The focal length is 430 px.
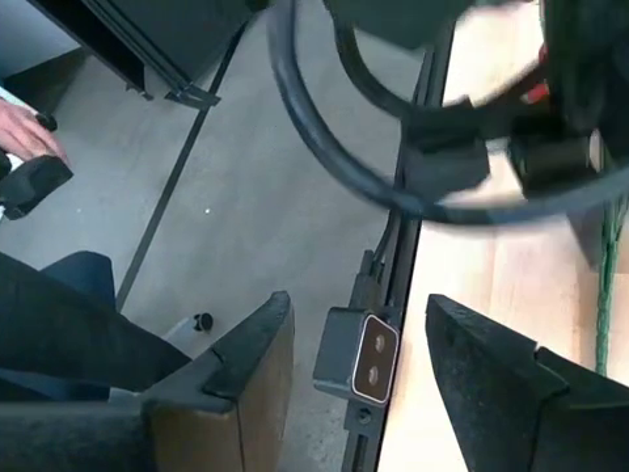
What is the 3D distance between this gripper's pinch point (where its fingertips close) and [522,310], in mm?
169

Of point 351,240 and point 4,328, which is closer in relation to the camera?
point 4,328

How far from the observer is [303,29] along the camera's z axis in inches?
80.75

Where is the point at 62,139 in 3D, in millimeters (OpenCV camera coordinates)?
(-1699, -649, 2882)

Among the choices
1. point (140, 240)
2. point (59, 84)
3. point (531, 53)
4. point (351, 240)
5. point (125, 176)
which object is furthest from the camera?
point (59, 84)

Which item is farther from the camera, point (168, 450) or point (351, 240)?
point (351, 240)

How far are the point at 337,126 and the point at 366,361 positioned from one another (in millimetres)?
1476

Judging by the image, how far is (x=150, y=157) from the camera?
2.222 m

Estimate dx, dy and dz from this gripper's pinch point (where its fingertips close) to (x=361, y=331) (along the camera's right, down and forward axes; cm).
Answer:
(1.1, 3.2, 11.4)

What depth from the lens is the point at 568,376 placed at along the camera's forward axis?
62 millimetres

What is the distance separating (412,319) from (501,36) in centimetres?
24.7

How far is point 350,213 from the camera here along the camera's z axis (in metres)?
1.400

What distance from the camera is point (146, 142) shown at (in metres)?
2.319

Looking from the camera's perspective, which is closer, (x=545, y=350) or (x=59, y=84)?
(x=545, y=350)

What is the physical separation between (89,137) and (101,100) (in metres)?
0.342

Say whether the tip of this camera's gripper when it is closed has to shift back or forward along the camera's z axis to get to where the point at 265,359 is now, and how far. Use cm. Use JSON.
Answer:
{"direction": "back", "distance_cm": 3.6}

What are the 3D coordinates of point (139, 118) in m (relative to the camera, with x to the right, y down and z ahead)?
(-1.018, -0.684, 2.486)

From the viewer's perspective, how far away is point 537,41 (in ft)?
1.053

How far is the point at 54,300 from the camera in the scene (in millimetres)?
718

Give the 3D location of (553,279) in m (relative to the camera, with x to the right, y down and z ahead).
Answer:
(0.137, 0.025, 0.238)

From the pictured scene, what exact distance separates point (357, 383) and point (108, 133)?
279.2cm

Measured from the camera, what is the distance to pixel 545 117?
16.4 centimetres

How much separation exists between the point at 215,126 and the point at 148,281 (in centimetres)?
80.2

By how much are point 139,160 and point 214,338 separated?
4.116 ft

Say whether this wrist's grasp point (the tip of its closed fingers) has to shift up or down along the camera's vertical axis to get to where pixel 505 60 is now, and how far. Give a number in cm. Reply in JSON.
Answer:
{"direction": "up", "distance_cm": 15.7}

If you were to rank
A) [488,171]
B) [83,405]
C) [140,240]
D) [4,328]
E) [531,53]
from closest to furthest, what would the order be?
[83,405] → [488,171] → [531,53] → [4,328] → [140,240]

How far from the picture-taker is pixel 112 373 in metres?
0.810
